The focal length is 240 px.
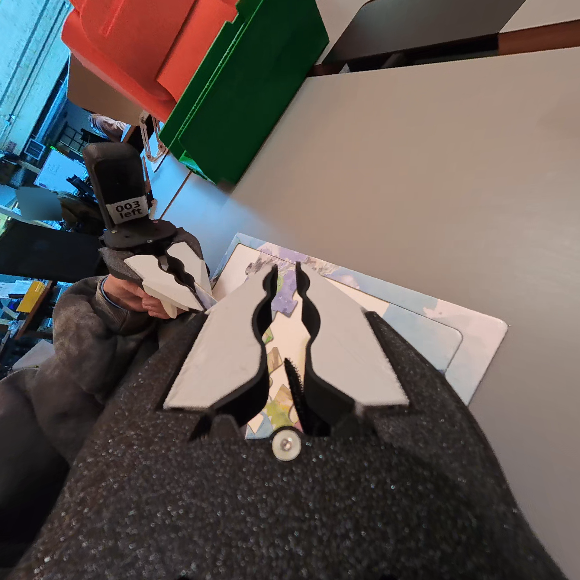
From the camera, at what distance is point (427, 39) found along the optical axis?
0.785ft

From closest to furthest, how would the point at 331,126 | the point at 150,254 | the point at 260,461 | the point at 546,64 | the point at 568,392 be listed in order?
the point at 260,461 < the point at 568,392 < the point at 546,64 < the point at 150,254 < the point at 331,126

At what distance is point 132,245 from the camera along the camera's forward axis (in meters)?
0.250

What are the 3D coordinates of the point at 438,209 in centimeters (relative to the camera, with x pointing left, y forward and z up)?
(-10.4, 17.0, 5.6)

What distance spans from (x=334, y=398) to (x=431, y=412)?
2.4 centimetres

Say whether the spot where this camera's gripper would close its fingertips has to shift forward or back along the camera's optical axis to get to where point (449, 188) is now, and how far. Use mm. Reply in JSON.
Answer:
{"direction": "forward", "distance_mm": 19}

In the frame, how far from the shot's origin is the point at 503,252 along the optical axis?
5.40 inches

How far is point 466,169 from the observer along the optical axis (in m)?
0.168

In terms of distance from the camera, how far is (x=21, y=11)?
3.919 metres

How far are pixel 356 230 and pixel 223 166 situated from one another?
0.274 metres

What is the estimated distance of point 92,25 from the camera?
0.401 m

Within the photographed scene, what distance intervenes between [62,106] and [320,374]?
7.116 m

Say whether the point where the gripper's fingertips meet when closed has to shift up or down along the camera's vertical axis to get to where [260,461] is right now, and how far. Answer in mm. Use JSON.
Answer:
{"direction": "down", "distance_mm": 50}

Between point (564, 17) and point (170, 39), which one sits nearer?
point (564, 17)

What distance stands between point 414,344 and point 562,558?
9.2 cm

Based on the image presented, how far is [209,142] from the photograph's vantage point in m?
0.351

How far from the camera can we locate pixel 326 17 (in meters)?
0.419

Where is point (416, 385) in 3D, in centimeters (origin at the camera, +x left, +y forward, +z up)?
(-3.5, 6.8, -2.7)

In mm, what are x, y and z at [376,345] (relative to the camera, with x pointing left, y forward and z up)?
(-29, 81, -18)

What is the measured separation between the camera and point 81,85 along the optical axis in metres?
0.793

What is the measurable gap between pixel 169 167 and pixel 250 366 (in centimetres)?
92.1

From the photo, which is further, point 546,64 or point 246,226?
point 246,226

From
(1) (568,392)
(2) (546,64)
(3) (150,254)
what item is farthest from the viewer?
(3) (150,254)

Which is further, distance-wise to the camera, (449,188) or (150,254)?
(150,254)

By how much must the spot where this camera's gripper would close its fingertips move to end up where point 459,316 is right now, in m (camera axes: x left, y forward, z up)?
(-0.097, -0.013, -0.030)

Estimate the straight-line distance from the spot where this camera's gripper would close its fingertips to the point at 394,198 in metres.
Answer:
0.113
